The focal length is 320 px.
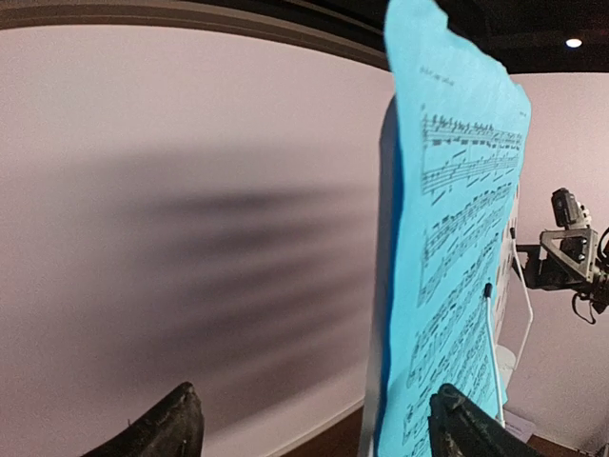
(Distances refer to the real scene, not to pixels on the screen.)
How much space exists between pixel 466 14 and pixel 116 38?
340.9 centimetres

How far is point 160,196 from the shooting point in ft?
1.516

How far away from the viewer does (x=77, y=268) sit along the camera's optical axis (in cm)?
39.0

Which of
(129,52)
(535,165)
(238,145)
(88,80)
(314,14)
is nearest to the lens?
(88,80)

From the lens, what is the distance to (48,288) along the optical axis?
1.183ft

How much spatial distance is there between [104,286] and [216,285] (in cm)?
19.9

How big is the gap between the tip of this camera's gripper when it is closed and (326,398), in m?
0.797

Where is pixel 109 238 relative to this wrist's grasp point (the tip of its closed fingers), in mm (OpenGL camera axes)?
(-308, 53, -326)

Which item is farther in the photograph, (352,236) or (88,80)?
(352,236)

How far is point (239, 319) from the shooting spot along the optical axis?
23.28 inches

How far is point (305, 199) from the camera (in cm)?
65.2

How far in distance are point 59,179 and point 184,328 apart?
12.75 inches

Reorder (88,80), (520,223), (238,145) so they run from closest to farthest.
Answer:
1. (88,80)
2. (238,145)
3. (520,223)

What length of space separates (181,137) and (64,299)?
315mm

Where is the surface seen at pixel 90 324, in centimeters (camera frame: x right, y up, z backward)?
(-34.9, -13.5, -41.0)

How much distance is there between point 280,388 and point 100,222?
1.714 ft

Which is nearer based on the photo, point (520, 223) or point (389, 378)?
point (389, 378)

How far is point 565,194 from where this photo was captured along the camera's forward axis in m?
0.362

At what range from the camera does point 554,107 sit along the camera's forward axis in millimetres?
553

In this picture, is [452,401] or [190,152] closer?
[452,401]

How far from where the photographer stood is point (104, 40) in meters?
0.351

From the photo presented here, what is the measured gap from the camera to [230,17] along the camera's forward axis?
4.024 ft

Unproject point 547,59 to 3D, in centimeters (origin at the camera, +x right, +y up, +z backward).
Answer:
(236.7, 180.0, -228.0)

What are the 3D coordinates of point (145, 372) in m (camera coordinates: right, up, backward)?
(-0.295, -0.236, -0.478)

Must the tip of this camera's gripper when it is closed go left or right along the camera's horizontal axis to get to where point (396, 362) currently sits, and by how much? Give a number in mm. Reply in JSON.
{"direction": "right", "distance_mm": 25}

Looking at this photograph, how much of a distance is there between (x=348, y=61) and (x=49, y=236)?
27.28 inches

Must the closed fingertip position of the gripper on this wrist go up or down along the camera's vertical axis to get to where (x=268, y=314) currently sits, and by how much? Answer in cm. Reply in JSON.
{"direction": "down", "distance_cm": 10.2}
